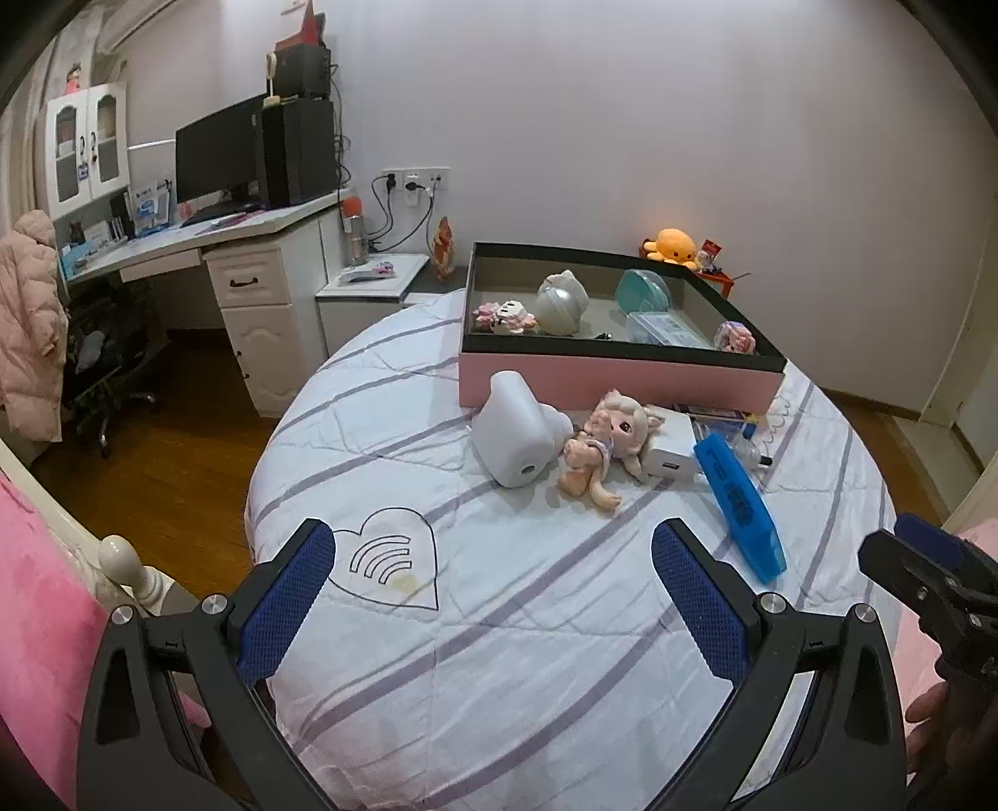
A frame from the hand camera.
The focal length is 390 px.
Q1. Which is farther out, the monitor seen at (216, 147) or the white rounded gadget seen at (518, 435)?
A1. monitor

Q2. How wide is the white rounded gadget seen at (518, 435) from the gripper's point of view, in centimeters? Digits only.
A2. 5.1

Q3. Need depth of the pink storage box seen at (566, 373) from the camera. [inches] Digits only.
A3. 10.6

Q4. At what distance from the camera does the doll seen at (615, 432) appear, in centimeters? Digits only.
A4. 23.0

